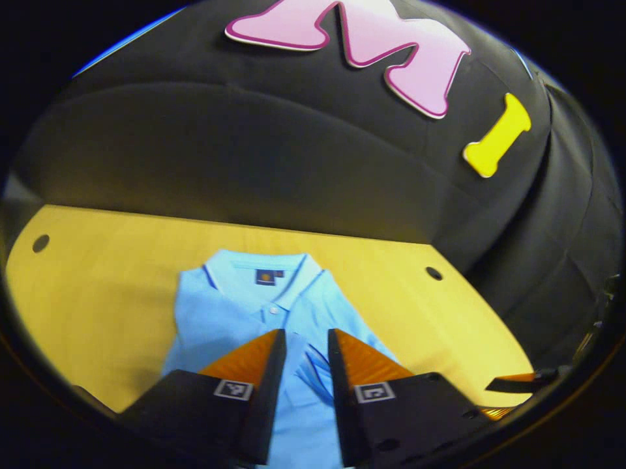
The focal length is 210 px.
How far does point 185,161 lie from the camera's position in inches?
8.79

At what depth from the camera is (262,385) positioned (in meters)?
0.066

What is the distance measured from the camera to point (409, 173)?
330 mm

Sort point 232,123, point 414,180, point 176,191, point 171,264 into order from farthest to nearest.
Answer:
point 414,180 > point 176,191 > point 171,264 > point 232,123

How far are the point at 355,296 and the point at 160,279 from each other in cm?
26.6

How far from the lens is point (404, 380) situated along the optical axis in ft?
0.197

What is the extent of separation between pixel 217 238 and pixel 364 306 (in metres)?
0.251

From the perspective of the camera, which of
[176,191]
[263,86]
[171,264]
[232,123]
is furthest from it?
[176,191]

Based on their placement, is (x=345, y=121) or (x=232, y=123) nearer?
(x=232, y=123)

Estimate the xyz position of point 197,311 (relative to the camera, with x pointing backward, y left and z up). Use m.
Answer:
(-0.190, 0.126, -0.093)

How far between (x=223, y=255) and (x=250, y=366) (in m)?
0.222

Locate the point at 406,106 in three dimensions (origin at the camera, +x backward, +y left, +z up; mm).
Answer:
(-224, -131, 208)

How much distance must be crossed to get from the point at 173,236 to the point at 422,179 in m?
0.444

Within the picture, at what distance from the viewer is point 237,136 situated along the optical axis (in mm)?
218

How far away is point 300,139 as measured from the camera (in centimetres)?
24.3

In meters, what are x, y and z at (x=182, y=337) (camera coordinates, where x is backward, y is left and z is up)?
(-0.153, 0.129, -0.113)

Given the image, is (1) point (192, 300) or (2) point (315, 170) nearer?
(1) point (192, 300)

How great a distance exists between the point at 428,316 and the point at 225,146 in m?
0.414

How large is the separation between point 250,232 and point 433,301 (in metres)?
0.362

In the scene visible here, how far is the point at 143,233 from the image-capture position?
0.250 meters

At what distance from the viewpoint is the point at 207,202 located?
0.292 m

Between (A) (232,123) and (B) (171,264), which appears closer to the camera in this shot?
(A) (232,123)

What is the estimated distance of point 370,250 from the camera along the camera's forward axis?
0.425m
